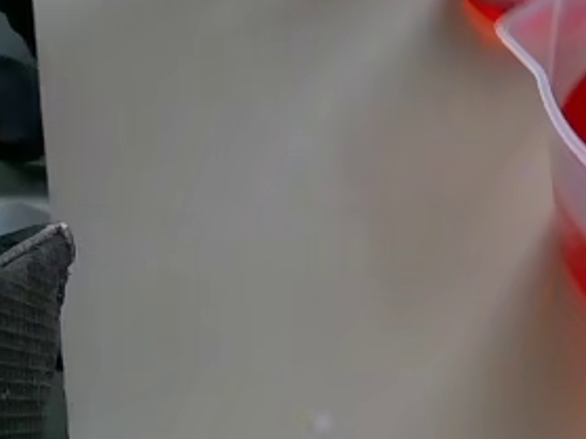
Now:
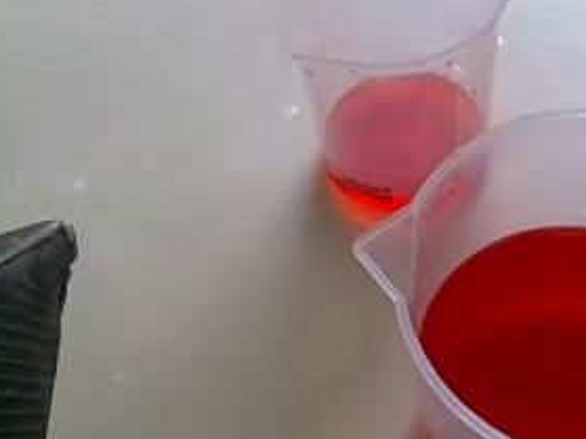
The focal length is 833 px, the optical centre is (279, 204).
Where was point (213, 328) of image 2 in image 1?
[354, 142]
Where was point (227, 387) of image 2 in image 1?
[369, 194]
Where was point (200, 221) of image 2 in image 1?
[339, 45]
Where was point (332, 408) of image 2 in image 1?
[468, 210]
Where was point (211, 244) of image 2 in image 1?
[350, 66]
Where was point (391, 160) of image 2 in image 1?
out of view
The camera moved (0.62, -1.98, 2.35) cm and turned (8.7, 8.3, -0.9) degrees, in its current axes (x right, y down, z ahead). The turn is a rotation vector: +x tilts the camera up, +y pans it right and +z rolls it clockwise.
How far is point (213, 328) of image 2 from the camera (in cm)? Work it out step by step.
In image 1: (354, 142)
Lens distortion: small
Without the rotation = (354, 142) rotated by (-8.7, -8.3, 0.9) degrees = (233, 269)
Disparity in y = 269 - 328 = -59 px
Pixels from centre = 269 - 204 = 65 px
Depth = (focal length × move down - pixels from centre × move ahead) / disparity = (833 × (-1.98) - 65 × 2.35) / (-59) = (-1649.34 - 152.75) / (-59) = -1802.09 / (-59) = 30.5 cm
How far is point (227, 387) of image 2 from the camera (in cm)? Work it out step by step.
In image 1: (369, 194)
Lens distortion: small
Without the rotation = (369, 194) rotated by (-8.7, -8.3, 0.9) degrees = (247, 322)
Disparity in y = 322 - 387 = -65 px
Pixels from centre = 322 - 204 = 118 px
Depth = (focal length × move down - pixels from centre × move ahead) / disparity = (833 × (-1.98) - 118 × 2.35) / (-65) = (-1649.34 - 277.3) / (-65) = -1926.64 / (-65) = 29.6 cm
